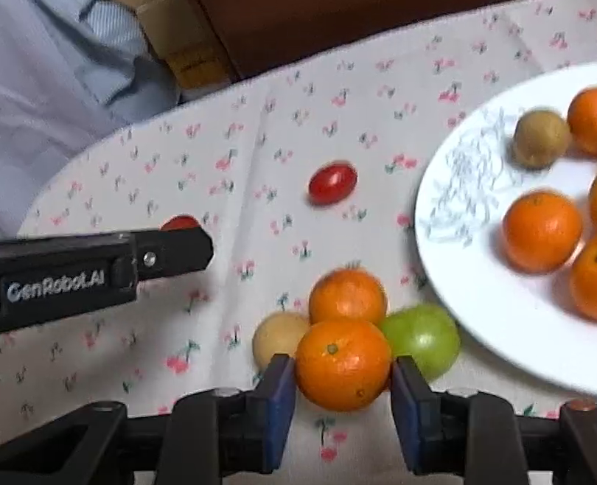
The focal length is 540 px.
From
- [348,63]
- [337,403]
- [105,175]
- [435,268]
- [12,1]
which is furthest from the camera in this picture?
[12,1]

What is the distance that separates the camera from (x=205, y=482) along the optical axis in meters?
0.068

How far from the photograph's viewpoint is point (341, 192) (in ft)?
0.943

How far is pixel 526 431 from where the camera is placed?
8.7 centimetres

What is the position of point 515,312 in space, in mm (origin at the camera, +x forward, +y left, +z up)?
(190, -80, -26)

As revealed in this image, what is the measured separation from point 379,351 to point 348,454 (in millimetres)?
69

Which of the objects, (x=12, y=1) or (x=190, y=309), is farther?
(x=12, y=1)

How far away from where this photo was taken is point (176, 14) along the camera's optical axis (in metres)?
0.598

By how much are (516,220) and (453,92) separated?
0.148 metres

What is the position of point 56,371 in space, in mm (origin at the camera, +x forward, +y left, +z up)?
(291, 141, -74)

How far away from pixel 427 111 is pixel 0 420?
31.7 centimetres

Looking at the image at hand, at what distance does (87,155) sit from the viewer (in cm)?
46.7

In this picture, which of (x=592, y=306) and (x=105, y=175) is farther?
(x=105, y=175)

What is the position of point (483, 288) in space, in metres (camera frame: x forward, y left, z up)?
(0.203, -0.071, -0.018)

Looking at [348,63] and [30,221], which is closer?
[348,63]

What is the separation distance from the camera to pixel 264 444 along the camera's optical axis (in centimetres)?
9.8

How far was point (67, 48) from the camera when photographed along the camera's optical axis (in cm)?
59.6

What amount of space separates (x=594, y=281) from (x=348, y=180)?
0.148 meters

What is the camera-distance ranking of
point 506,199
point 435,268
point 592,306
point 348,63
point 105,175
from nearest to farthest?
point 592,306 < point 435,268 < point 506,199 < point 348,63 < point 105,175

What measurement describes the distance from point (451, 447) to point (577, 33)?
325 millimetres

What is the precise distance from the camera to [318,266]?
26.6cm

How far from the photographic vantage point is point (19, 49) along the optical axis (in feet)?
1.880

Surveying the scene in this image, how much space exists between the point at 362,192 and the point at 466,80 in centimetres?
11.0
